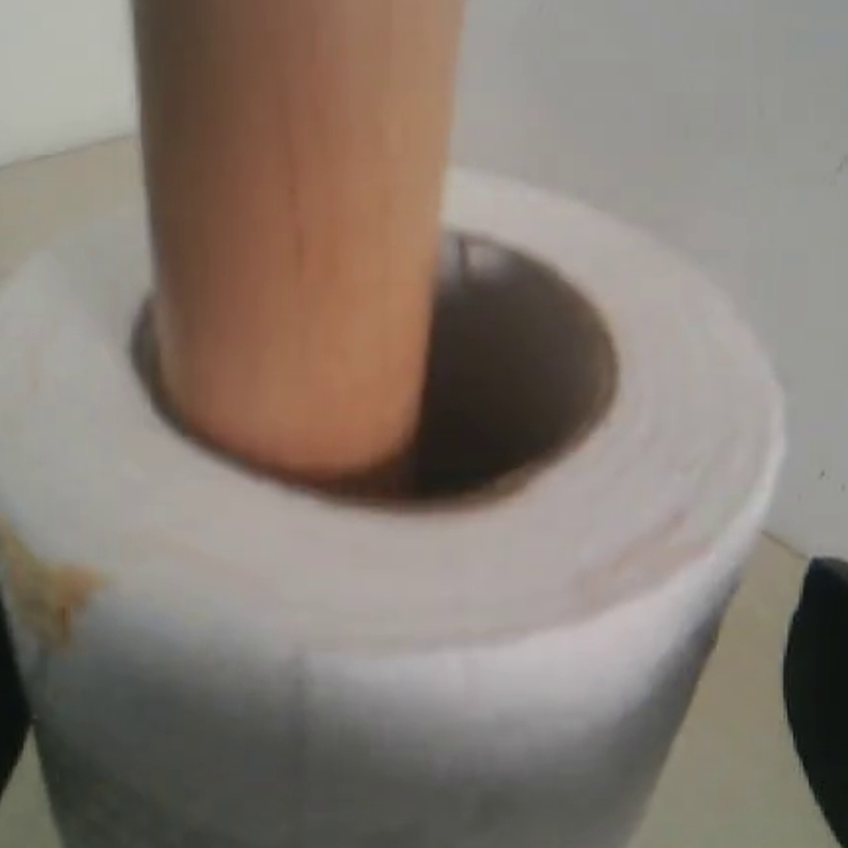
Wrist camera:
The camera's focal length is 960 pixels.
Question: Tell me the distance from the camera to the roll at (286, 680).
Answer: Around 6.6 centimeters

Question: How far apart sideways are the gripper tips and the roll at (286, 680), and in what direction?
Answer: Left by 1.0 centimeters

